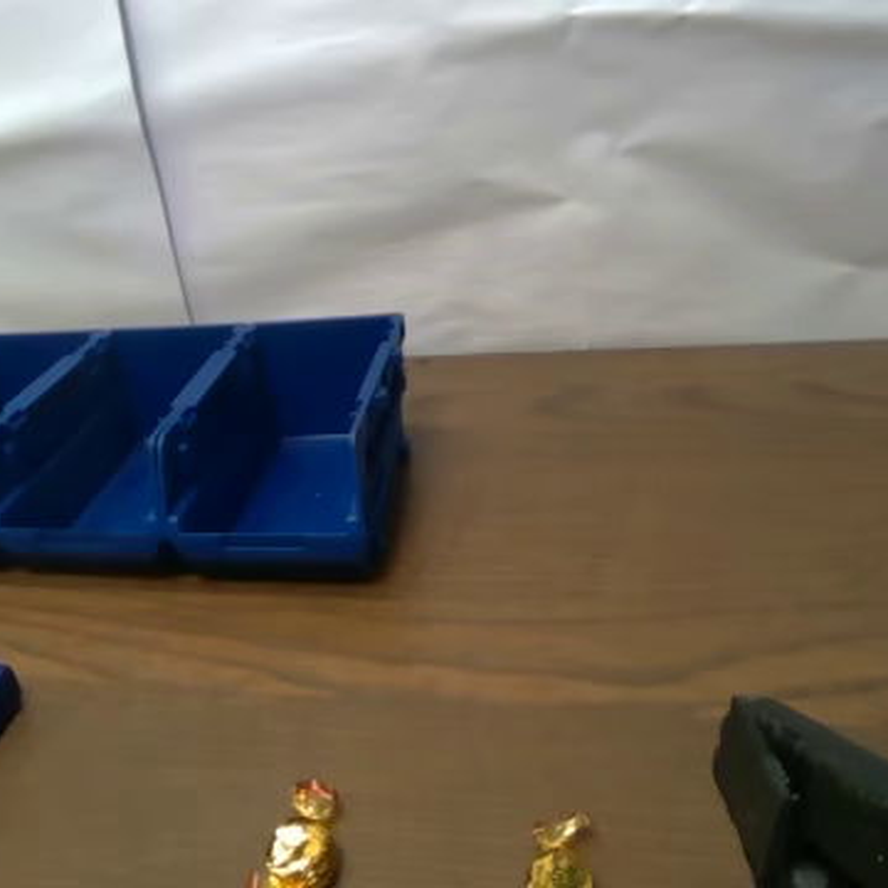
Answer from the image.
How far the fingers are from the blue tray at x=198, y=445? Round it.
13 in.

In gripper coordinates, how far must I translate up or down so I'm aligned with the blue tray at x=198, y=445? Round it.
Down: 5 in.

